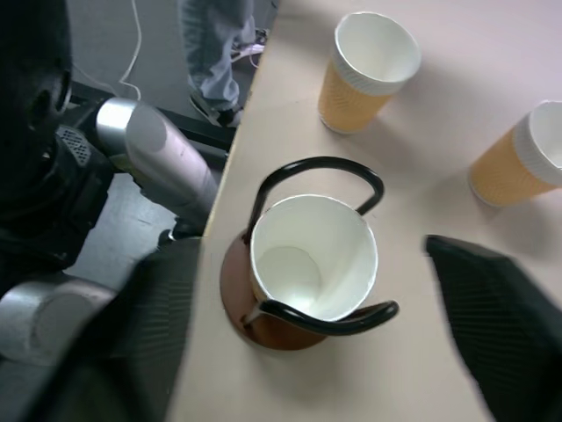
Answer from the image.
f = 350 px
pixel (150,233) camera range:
1016 millimeters
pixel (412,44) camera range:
286 millimeters
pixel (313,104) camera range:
349 millimeters
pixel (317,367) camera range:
257 millimeters
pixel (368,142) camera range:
342 millimeters
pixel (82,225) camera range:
355 millimeters
